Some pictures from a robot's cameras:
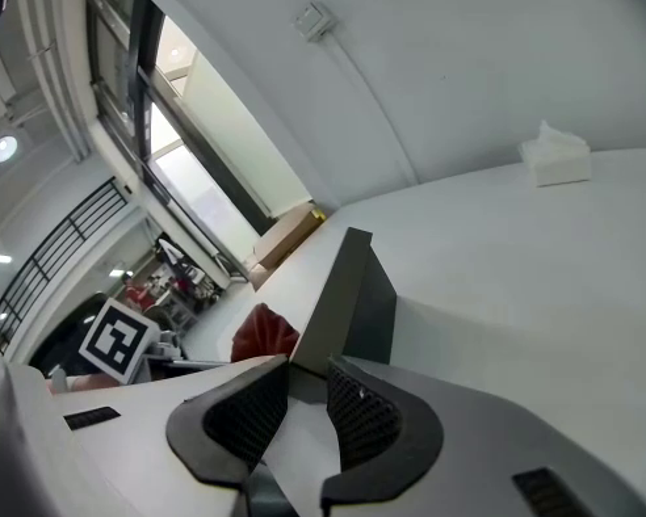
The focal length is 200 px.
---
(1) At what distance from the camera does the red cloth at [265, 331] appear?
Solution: 0.196 metres
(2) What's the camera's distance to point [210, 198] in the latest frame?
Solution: 2.598 metres
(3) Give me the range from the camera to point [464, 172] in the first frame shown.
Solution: 0.418 metres
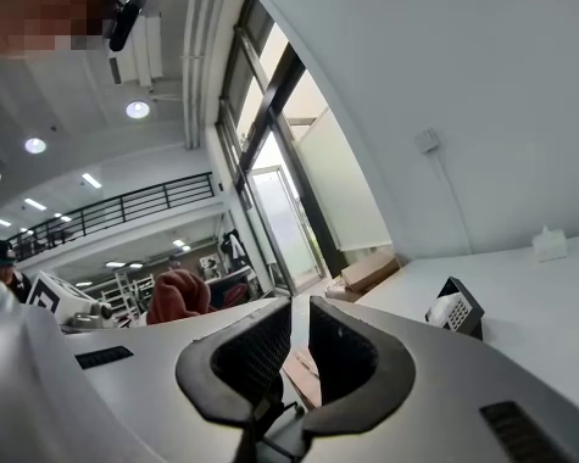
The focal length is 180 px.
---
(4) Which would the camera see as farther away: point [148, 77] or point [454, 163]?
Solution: Point [148, 77]
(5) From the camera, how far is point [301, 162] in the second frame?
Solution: 1.883 metres
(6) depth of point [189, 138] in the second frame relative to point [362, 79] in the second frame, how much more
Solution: 3.989 metres
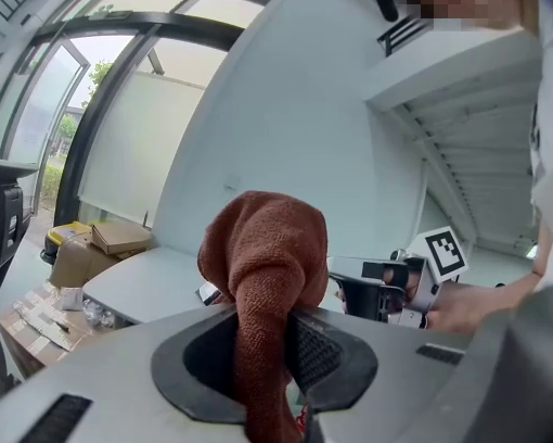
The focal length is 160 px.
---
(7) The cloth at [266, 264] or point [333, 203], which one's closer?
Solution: The cloth at [266, 264]
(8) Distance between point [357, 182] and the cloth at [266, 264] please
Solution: 1.407 metres
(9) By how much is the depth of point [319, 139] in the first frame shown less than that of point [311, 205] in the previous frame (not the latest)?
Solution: 1.271 metres
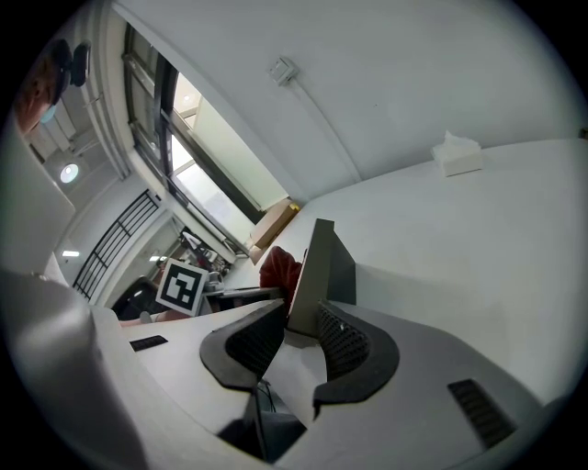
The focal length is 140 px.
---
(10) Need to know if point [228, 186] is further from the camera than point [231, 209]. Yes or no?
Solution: No
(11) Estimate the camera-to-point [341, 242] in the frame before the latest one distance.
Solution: 1.267 metres
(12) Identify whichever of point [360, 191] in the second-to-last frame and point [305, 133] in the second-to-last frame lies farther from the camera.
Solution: Point [360, 191] in the second-to-last frame
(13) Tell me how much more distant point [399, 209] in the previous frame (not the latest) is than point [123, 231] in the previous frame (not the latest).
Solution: 0.887 metres
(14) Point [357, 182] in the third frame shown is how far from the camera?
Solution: 1.276 metres
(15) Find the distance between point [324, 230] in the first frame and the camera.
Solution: 0.622 metres
